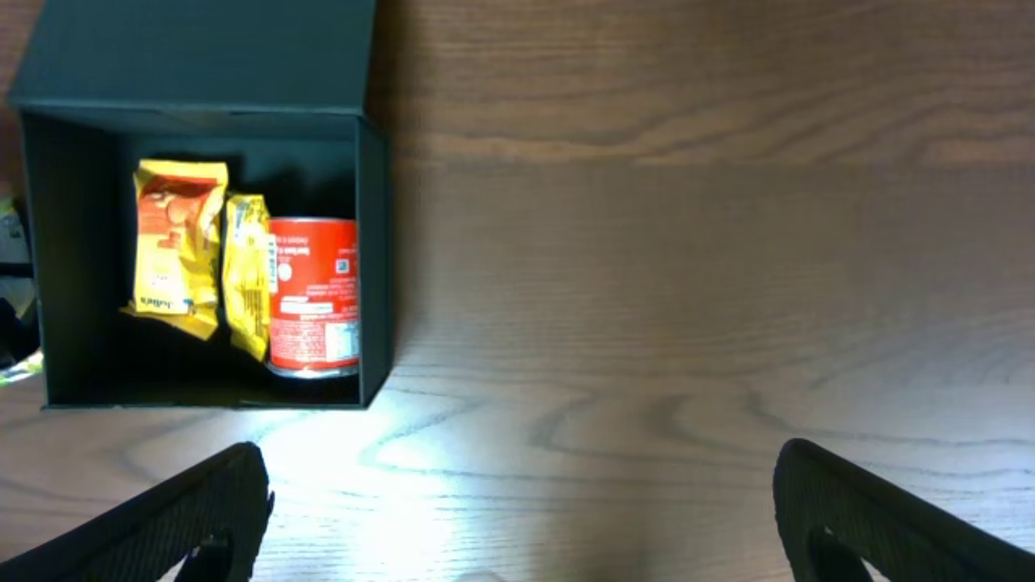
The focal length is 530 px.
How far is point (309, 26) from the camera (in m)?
0.321
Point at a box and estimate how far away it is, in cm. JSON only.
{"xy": [178, 80], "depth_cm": 29.8}
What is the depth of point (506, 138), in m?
0.389
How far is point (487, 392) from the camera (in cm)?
41.3
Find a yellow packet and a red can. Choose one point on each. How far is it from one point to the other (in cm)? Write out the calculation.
Yellow packet: at (249, 259), depth: about 35.0 cm
Red can: at (314, 290), depth: about 33.3 cm
Difference across the image: about 5.4 cm
Depth difference = 35.0 - 33.3 = 1.7 cm
Straight-line distance = sqrt(difference across the image^2 + depth difference^2) = sqrt(5.4^2 + 1.7^2) = 5.7 cm
